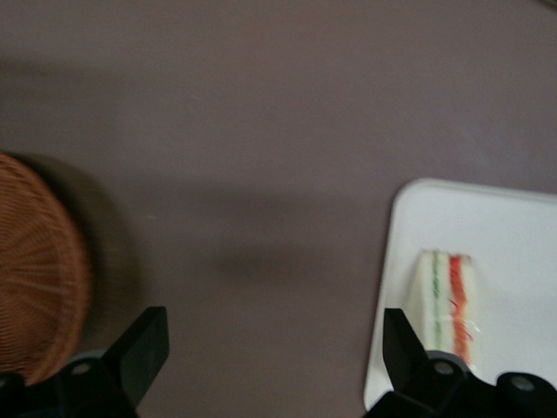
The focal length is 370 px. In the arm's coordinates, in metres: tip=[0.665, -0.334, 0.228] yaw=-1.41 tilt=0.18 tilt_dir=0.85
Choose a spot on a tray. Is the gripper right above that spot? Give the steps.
Tray: pixel (541, 247)
Spot straight below the gripper: (317, 238)
Error right in the image ≈ 0.222 m
Error up in the image ≈ -0.010 m
Image right, in the arm's axes = (cos(yaw), sin(yaw)) = (cos(-1.41), sin(-1.41)) = (0.160, -0.987)
Image up, in the arm's axes = (-sin(yaw), cos(yaw)) = (0.987, 0.160)
Move = error right · image right + error up · image up = 0.222 · (0.160, -0.987) + (-0.010) · (0.987, 0.160) = (0.026, -0.221) m
Target = tip + move = (0.665, -0.334) + (0.026, -0.221) = (0.691, -0.555) m
Length of the move = √(0.026² + (-0.221)²) = 0.223 m
Lined up (within 0.02 m)? 0.223 ≥ 0.02, so no
